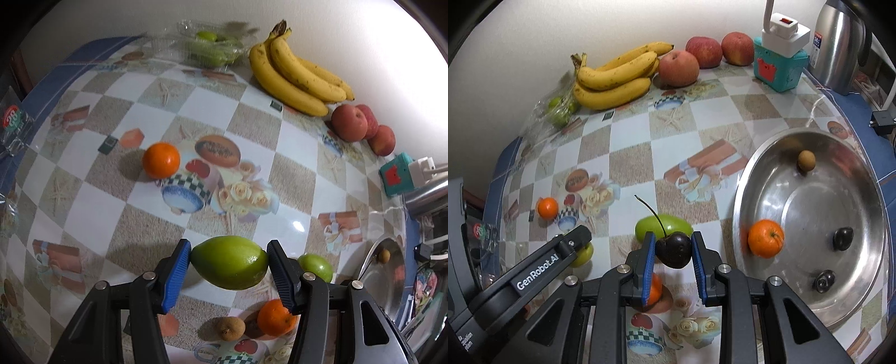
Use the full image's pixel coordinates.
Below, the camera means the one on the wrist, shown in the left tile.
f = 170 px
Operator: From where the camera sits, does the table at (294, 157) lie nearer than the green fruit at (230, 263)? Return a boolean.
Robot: false
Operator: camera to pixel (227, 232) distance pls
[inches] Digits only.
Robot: 6.5
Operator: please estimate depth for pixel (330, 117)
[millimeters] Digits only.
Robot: 270
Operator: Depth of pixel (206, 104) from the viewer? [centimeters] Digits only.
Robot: 20.2
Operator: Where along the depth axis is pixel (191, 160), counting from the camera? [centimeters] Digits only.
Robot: 17.7
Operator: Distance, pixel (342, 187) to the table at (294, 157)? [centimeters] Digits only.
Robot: 9.5
